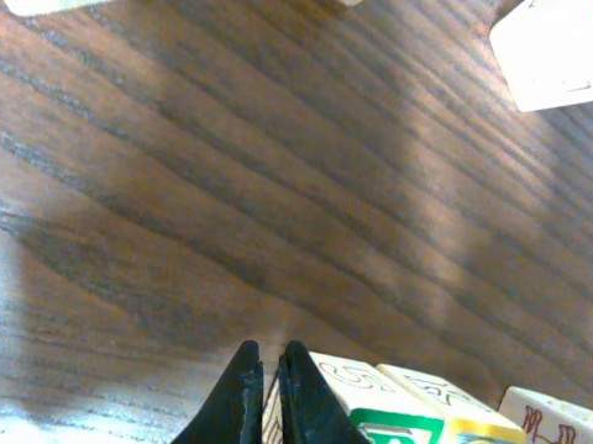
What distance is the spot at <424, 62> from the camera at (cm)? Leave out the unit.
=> 12.0
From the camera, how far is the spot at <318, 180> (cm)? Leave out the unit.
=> 10.9
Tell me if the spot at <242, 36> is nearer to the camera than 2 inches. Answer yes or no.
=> no
